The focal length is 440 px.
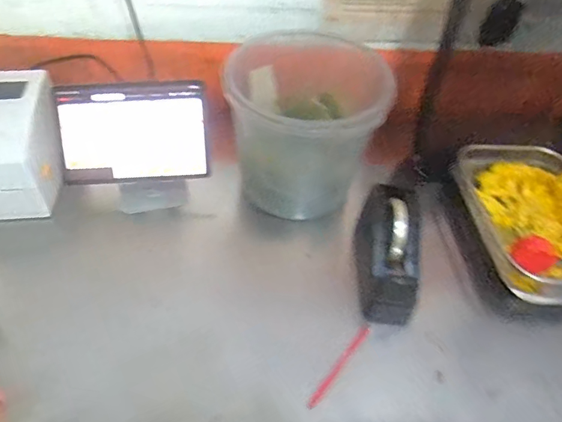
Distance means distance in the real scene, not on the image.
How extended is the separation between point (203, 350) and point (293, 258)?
0.681 feet

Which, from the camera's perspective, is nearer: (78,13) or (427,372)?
(427,372)

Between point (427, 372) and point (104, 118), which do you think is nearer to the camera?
point (427, 372)

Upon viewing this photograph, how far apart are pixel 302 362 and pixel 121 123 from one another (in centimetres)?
47.6

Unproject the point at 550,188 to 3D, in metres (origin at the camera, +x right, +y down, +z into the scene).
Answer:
(0.458, -0.038, 0.785)

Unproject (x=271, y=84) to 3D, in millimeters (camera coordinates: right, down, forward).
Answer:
(-19, -230, 795)

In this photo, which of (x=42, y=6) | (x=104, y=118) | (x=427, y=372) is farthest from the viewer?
(x=42, y=6)

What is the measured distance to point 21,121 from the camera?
2.116 ft

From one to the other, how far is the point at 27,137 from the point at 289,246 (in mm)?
457

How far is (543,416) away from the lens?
1.857 ft

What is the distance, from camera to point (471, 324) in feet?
2.21

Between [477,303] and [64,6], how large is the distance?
0.90 metres

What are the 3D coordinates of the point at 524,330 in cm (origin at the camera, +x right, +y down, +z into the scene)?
(36.2, 17.8, 68.4)

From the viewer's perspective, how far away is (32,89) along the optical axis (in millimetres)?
681

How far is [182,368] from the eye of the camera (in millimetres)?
675

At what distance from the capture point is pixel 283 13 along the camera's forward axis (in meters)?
0.81

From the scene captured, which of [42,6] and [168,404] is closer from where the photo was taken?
[168,404]

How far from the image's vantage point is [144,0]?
797mm

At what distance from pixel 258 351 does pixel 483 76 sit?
0.72m

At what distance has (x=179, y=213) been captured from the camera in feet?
2.67

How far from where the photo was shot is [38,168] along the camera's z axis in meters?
0.67

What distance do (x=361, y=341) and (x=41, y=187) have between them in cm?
55.2

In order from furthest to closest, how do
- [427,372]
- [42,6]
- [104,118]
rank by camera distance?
1. [42,6]
2. [104,118]
3. [427,372]
